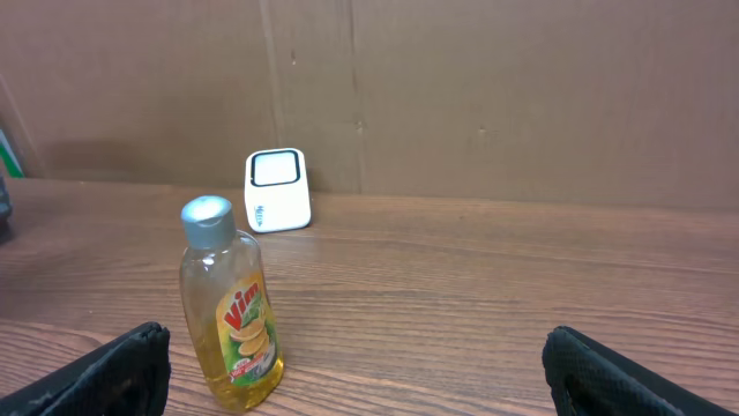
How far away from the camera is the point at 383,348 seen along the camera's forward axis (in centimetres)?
33.8

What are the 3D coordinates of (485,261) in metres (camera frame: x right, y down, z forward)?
(0.144, 0.067, 0.452)

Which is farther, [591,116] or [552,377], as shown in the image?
[591,116]

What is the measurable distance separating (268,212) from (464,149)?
31.3 centimetres

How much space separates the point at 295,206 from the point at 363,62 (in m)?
0.24

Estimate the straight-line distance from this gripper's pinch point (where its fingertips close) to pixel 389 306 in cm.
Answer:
30.2

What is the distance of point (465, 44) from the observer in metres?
0.52

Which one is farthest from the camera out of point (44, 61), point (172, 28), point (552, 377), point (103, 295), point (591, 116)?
point (44, 61)

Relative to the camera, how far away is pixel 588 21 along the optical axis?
0.48 metres

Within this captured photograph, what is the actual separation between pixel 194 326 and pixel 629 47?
58.3 cm

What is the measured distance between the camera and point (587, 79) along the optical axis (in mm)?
504

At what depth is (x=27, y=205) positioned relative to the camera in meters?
0.69

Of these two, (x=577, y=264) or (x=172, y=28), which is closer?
(x=577, y=264)

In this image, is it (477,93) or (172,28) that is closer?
(477,93)

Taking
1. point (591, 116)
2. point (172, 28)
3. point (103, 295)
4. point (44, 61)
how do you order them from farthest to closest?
1. point (44, 61)
2. point (172, 28)
3. point (591, 116)
4. point (103, 295)

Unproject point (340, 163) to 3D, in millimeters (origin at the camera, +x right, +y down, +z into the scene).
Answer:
(-45, -74, 649)

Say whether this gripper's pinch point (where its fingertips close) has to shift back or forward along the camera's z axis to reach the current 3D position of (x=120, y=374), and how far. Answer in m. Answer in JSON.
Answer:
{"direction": "back", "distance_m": 0.019}

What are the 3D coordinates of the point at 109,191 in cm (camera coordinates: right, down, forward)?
(-50.6, -3.0, 73.1)

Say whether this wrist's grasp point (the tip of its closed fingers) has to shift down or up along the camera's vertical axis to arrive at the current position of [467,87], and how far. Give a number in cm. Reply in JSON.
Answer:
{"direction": "up", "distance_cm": 20.9}

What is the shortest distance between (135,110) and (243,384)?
63.8cm

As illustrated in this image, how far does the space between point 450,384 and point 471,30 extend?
0.45 m

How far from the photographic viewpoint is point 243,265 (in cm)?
25.1

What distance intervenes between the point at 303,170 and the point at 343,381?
332 millimetres

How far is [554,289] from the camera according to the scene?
0.40 meters

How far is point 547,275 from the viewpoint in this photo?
16.61 inches

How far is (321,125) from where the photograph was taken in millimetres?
628

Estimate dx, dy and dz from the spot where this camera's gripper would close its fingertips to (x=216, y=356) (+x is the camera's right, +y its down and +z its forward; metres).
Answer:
(-0.105, 0.071, 0.167)
